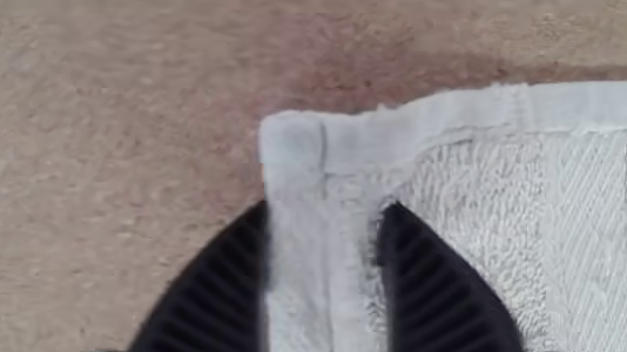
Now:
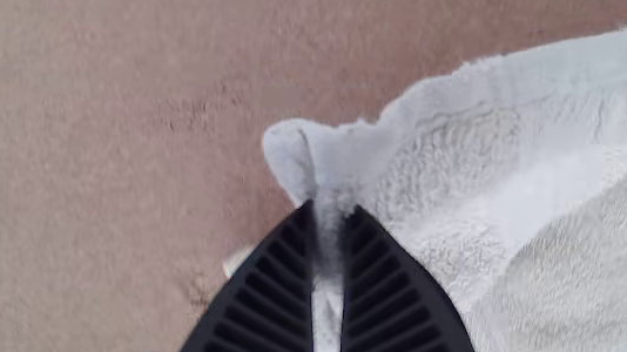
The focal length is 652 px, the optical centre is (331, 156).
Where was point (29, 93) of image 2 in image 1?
[34, 266]
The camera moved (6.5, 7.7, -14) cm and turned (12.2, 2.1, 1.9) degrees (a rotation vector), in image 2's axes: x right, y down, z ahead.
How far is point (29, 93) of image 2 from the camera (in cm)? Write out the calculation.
Same point in image 1: (34, 266)
Lens distortion: too large to triangulate
Depth ≈ 25.0 cm
